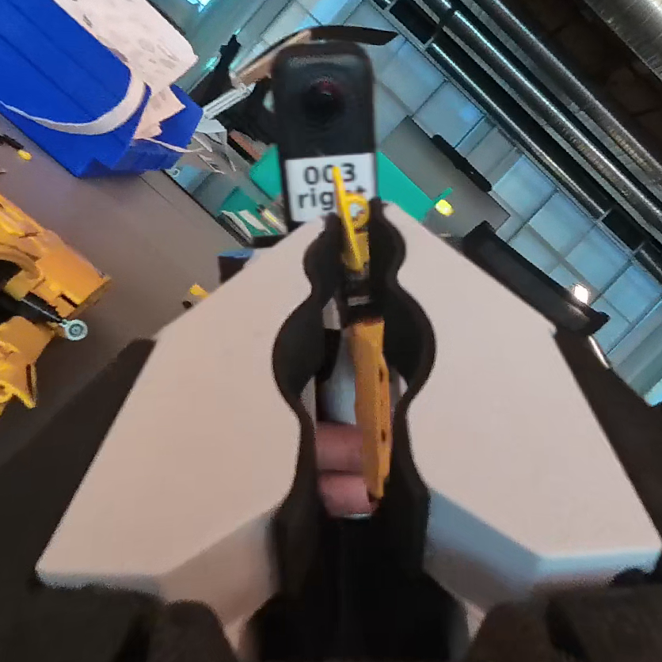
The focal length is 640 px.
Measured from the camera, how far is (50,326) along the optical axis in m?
0.249

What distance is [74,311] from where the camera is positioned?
0.269 m

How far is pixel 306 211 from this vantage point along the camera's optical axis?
0.295m

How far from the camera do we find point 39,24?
0.504m

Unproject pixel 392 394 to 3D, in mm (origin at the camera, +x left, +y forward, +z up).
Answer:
(-17, 175, -16)

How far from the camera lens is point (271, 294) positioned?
0.105 metres

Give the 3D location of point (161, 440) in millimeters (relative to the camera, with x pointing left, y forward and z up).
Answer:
(20, 81, -13)

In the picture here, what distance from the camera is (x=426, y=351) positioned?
96 millimetres

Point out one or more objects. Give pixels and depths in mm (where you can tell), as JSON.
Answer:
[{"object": "bench", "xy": [99, 225]}, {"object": "beam", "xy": [369, 378], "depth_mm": 144}]

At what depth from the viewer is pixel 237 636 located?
0.261 ft

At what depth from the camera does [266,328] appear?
0.321 feet
